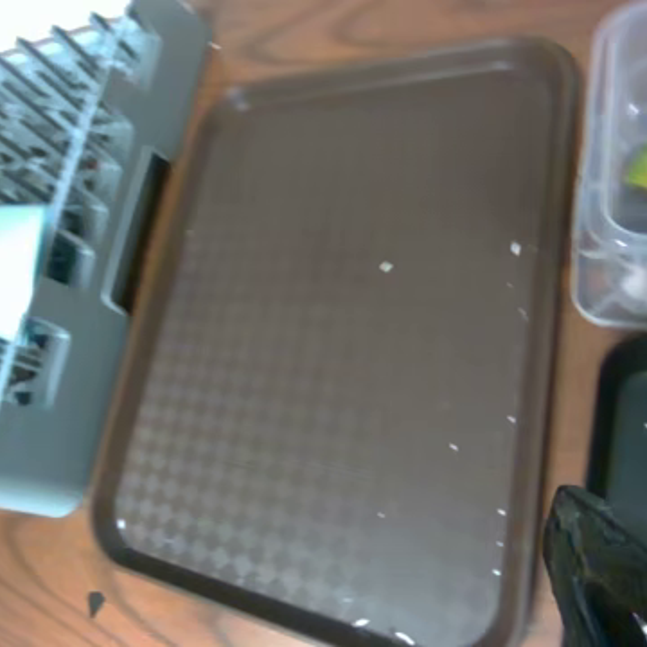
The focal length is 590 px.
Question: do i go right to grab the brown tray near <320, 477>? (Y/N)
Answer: Y

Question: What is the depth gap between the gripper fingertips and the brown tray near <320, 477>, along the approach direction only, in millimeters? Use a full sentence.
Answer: The approach depth from the fingertips to the brown tray near <320, 477> is about 226 millimeters.

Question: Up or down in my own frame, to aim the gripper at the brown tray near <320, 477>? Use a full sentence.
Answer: For pointing at the brown tray near <320, 477>, the required vertical shift in the gripper's own frame is down.

